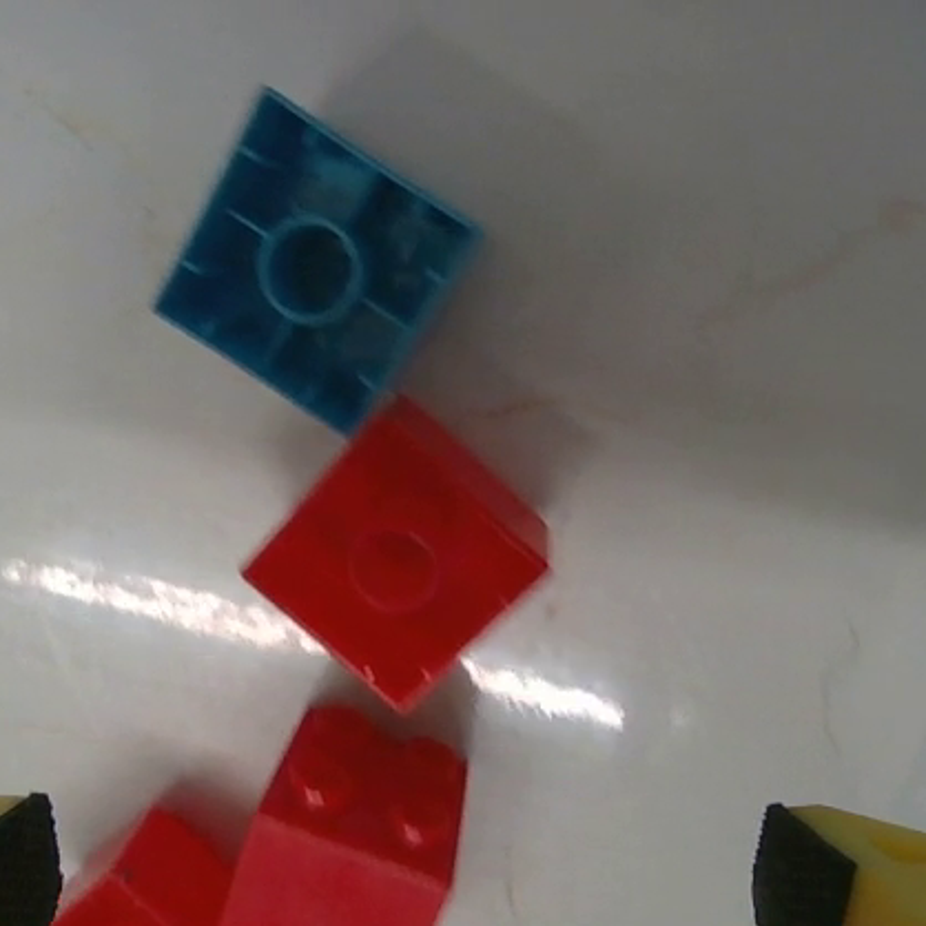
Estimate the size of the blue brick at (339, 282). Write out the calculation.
Physical size ≈ 3.2 cm
Edges: (212, 200), (418, 334)
Size in pixels = sqrt((418 - 212)^2 + (334 - 200)^2) = 246 px
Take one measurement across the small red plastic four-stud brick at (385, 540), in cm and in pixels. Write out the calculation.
Physical size ≈ 3.1 cm
Edges: (319, 480), (482, 627)
Size in pixels = sqrt((482 - 319)^2 + (627 - 480)^2) = 219 px
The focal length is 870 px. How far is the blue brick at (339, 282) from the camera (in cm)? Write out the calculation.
Distance = focal length * physical size / size in pixels = 870 * 3.2 / 246 = 11.3 cm
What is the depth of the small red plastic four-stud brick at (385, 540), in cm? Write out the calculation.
Distance = focal length * physical size / size in pixels = 870 * 3.1 / 219 = 12.3 cm
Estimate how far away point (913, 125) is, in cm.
11.5
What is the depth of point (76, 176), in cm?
13.4
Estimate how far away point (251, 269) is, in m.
0.115
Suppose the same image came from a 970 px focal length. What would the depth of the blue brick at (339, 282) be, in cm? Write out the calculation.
Distance = focal length * physical size / size in pixels = 970 * 3.2 / 246 = 12.6 cm
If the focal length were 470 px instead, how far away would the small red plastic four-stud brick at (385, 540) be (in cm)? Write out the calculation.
Distance = focal length * physical size / size in pixels = 470 * 3.1 / 219 = 6.7 cm
